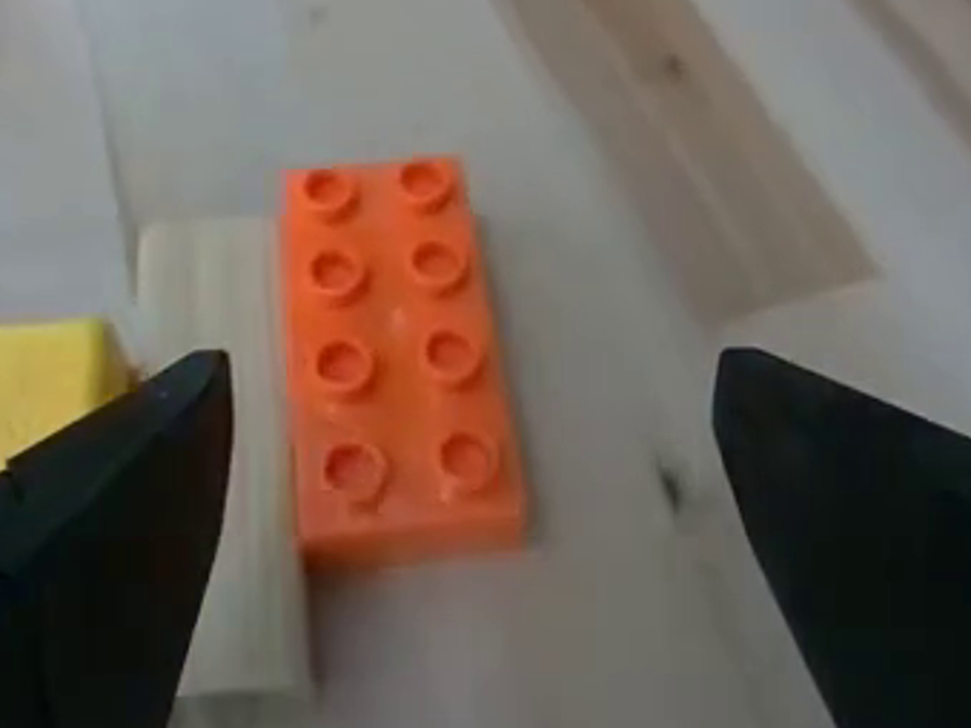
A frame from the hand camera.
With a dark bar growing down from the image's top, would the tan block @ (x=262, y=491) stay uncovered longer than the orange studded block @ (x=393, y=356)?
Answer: yes
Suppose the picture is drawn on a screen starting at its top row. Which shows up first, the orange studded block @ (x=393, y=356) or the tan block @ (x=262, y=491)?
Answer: the orange studded block
